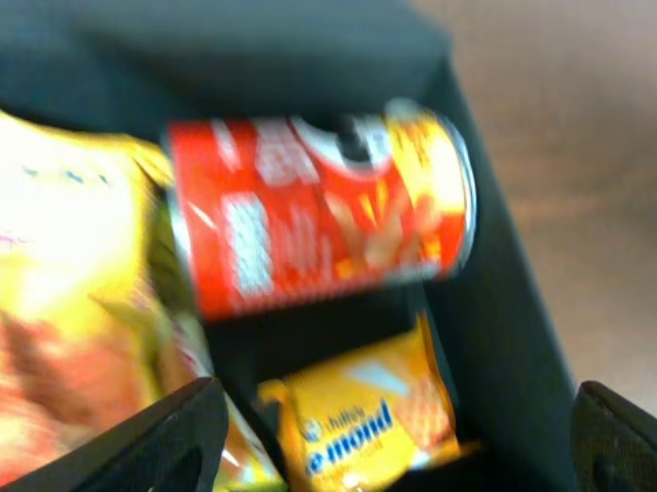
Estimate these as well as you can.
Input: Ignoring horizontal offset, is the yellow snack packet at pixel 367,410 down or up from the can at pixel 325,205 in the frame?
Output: down
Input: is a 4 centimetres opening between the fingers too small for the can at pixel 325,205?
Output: yes
